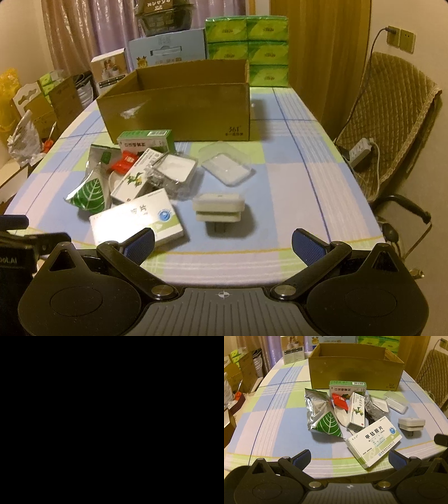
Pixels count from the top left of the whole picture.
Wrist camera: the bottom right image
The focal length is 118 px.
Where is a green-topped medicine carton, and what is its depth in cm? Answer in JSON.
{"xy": [347, 388], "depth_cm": 35.6}
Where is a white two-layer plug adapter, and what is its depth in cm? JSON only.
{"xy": [411, 424], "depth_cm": 26.4}
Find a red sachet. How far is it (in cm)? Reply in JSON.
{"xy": [340, 400], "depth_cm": 34.0}
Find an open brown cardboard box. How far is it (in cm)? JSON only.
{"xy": [355, 371], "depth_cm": 37.4}
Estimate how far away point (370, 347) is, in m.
0.481
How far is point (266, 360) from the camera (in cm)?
121.0
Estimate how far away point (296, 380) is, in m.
0.457
